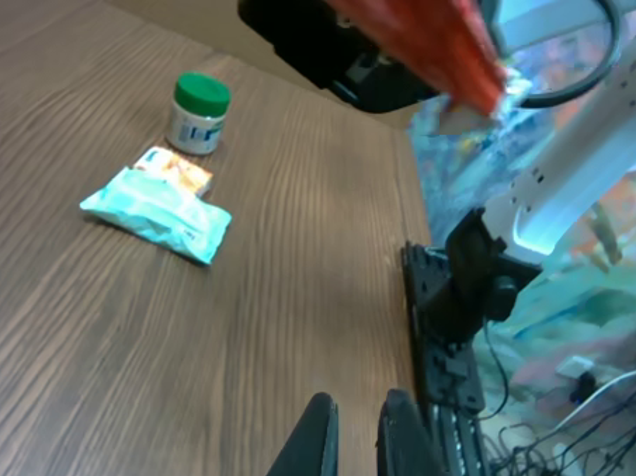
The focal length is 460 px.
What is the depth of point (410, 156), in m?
0.876
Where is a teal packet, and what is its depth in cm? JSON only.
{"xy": [139, 202], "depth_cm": 45.8}
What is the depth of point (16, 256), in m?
0.391
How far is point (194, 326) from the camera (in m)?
0.418
